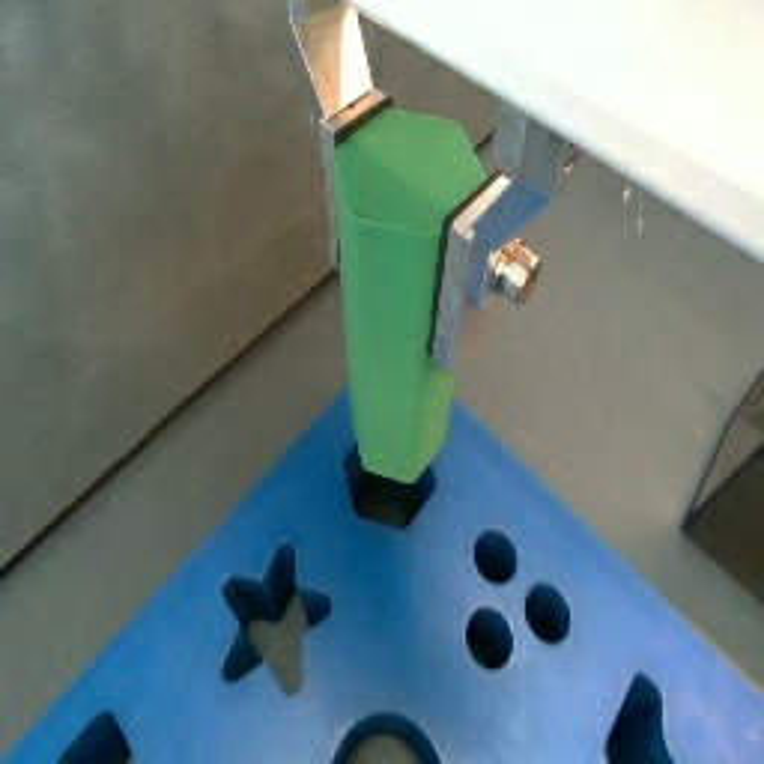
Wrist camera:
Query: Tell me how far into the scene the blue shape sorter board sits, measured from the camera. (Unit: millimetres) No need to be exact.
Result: Approximately 192 mm.
